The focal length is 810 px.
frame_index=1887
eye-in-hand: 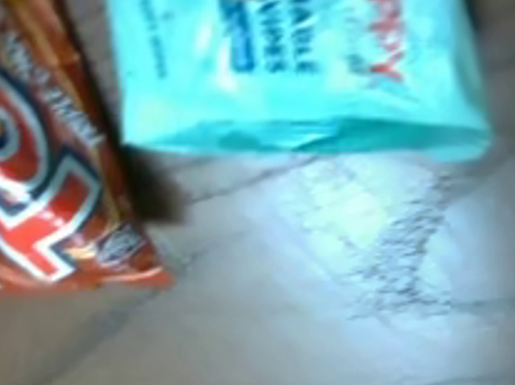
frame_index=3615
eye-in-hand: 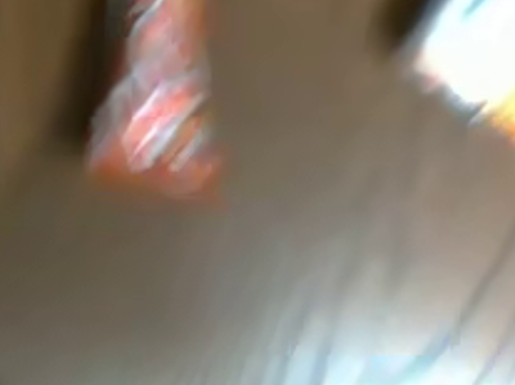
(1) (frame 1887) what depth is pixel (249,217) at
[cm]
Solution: 21.7
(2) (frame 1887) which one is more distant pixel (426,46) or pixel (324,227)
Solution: pixel (324,227)
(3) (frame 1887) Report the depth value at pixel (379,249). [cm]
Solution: 21.9
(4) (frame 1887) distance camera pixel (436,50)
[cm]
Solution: 15.5
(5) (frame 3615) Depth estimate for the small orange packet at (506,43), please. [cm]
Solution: 36.0
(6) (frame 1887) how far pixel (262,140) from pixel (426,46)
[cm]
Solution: 4.3
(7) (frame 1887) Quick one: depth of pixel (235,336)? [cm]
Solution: 23.8
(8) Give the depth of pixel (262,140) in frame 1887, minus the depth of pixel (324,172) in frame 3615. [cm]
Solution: -18.8
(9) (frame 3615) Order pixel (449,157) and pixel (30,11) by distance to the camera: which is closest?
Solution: pixel (30,11)
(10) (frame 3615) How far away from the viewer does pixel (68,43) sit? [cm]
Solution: 33.2
